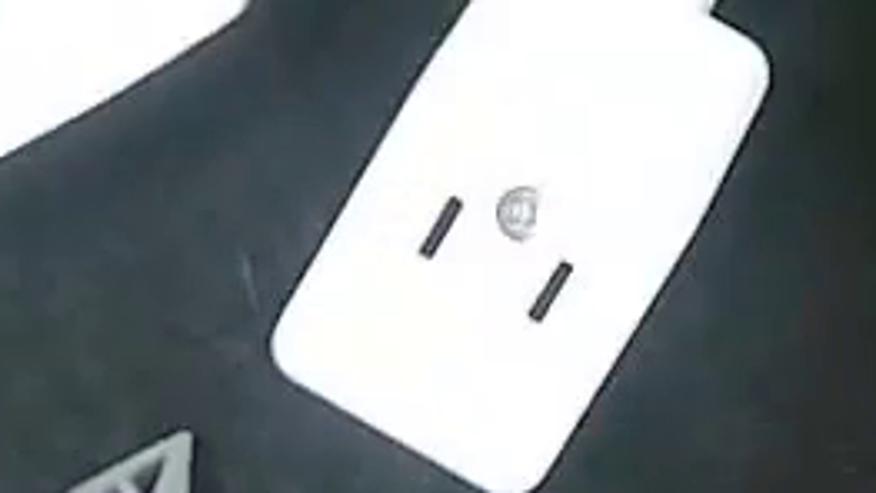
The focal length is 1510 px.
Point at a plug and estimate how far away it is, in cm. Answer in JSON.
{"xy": [541, 181], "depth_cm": 13.9}
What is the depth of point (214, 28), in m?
0.143
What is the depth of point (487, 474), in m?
0.143
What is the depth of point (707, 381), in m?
0.162
